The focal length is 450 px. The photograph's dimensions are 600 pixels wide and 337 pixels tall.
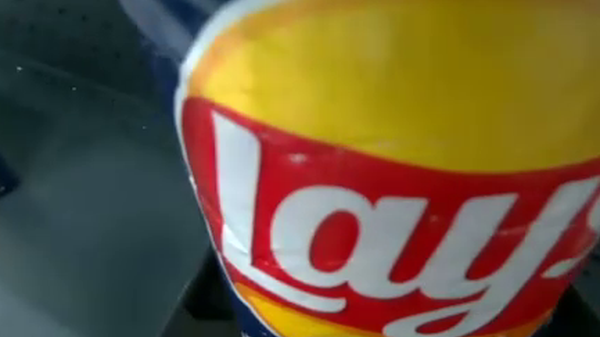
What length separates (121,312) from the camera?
0.316 m

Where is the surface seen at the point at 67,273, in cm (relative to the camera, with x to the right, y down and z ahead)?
(-17.5, 8.0, 35.1)

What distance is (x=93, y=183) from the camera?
0.424 m

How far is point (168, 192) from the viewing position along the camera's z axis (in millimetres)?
404

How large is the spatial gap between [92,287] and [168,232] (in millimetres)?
67

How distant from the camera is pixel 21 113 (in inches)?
19.76

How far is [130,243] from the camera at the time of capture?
367 millimetres

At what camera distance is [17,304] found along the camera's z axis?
33.4 cm

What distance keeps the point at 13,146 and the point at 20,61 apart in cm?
12.6

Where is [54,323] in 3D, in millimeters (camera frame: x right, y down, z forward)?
(-168, 107, 316)

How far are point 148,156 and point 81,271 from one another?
0.124 m

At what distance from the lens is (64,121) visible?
1.575ft

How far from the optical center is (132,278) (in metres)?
0.339

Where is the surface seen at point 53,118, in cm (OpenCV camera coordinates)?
(-25.1, -5.0, 48.6)

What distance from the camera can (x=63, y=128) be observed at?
475 mm
